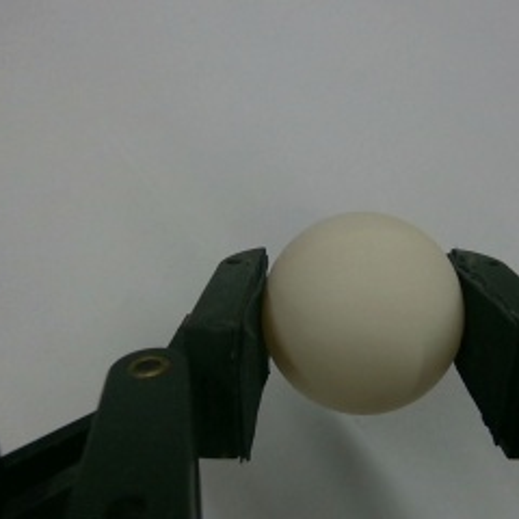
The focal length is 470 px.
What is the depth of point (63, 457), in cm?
6.5
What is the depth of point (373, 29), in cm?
22.5
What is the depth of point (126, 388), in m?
0.06
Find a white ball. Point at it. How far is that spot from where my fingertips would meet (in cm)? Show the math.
Where the fingertips would meet: pixel (356, 286), depth ≈ 11.2 cm
White ball: pixel (362, 299), depth ≈ 8.1 cm
Ahead = object depth − fingertip depth = 8.1 − 11.2 = -3.1 cm
Right of the fingertips ≈ -0.1 cm
Down from the fingertips ≈ 0.0 cm
Straight-line distance = √(ahead² + right² + down²) = √((-3.1)² + (-0.1)² + 0.0²) = 3.1 cm
